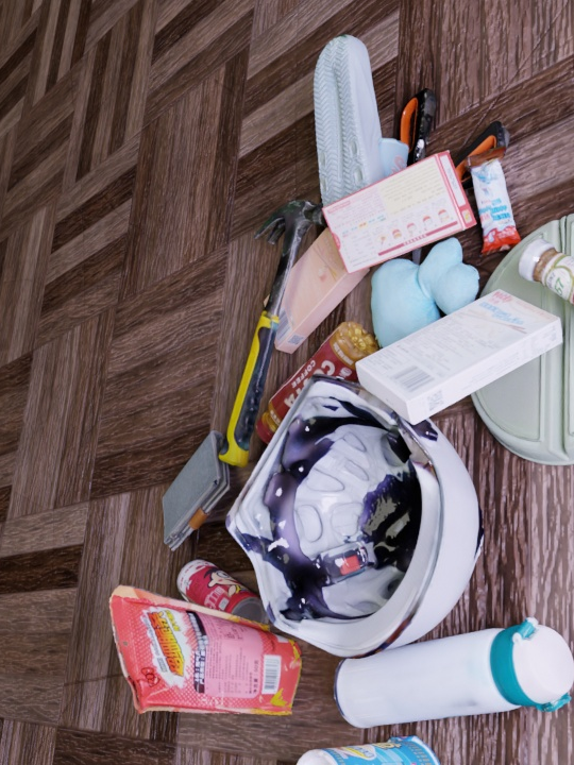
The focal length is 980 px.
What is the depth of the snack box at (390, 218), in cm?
98.0
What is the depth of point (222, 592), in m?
1.099
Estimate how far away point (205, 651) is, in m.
0.949
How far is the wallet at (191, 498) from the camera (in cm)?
124.2
